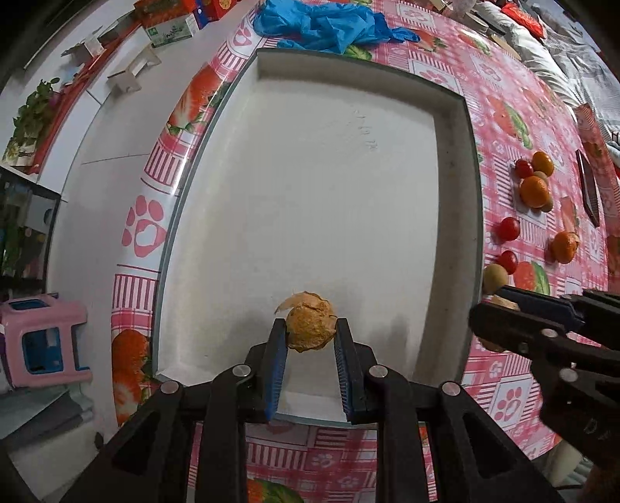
The depth of the tray at (x=457, y=163) minus the depth of the walnut at (x=310, y=326) comes out to 67 mm.
Comparing the spot at (x=306, y=88) and the spot at (x=130, y=367), the smaller distance from the camera belongs to the spot at (x=130, y=367).
From the viewpoint of this photo, the spot at (x=285, y=260) is 167 mm away.
